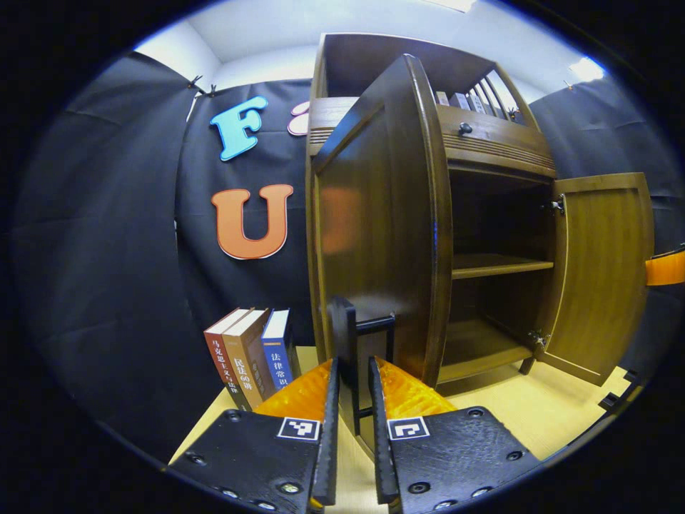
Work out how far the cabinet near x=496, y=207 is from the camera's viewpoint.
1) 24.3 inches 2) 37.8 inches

1

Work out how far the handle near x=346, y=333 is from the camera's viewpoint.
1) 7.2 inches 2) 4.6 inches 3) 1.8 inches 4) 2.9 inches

2

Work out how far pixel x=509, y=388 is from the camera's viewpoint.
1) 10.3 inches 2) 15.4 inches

2

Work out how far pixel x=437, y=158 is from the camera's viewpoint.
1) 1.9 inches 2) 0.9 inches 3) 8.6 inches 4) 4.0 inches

4

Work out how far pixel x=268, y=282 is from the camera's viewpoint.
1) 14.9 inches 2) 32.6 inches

2

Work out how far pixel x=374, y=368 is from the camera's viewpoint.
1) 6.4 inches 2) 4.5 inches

2

